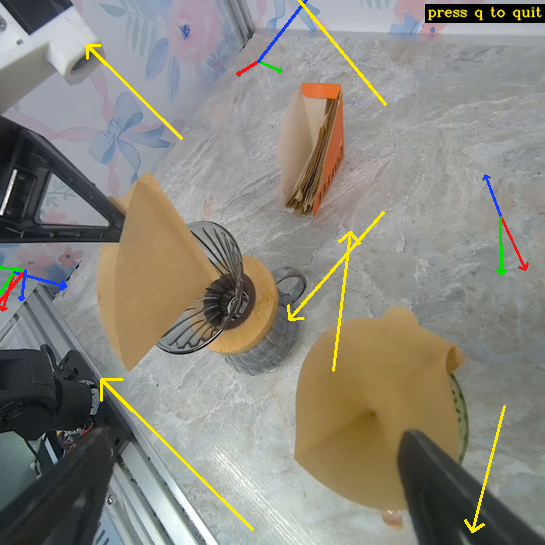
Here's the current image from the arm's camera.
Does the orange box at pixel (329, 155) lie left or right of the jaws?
Right.
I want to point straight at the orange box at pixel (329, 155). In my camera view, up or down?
Up.
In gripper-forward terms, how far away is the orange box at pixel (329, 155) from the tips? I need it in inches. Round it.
~14 inches.
